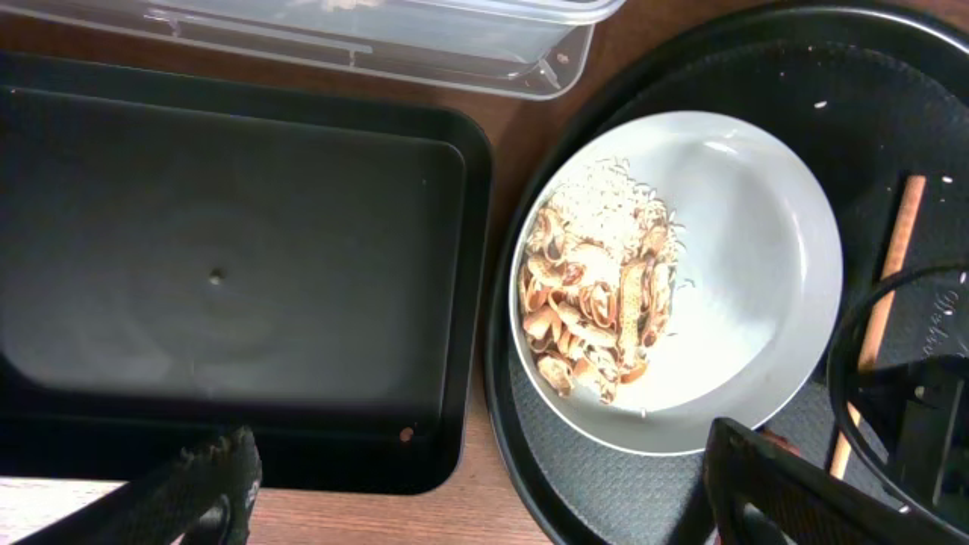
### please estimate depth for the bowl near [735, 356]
Approx. 0.289 m.

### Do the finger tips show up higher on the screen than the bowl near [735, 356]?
No.

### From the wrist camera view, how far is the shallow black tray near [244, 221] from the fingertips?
Approx. 0.209 m.

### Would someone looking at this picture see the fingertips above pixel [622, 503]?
Yes.

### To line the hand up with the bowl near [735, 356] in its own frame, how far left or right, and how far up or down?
Right: 0.147 m, then down: 0.099 m.

